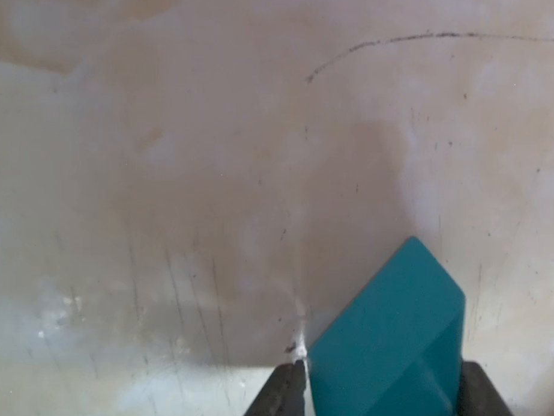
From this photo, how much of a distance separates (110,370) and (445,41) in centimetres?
10.3

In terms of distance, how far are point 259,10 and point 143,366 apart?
0.079m

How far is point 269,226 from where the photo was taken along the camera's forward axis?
9.6cm

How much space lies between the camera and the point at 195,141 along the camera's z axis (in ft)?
0.291

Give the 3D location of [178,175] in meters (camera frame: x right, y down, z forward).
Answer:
(-0.019, -0.007, 0.091)

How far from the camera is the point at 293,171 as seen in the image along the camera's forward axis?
0.302 feet

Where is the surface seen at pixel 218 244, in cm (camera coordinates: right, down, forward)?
(-1.2, 0.7, 9.7)

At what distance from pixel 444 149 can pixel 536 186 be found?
0.031 metres

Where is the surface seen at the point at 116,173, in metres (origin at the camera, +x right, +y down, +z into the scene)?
(-0.031, -0.007, 0.091)

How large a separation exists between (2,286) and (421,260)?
8.8cm

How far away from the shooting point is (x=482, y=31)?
83 mm

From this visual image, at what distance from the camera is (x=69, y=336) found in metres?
0.102

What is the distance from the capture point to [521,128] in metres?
0.091

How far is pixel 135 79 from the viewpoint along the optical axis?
84 mm

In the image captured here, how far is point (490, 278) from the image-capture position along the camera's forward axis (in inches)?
4.16

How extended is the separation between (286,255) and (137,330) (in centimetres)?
3.6

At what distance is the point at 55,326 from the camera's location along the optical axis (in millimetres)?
101

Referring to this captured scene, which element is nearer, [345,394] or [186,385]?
[345,394]

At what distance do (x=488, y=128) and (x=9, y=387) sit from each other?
12.1cm
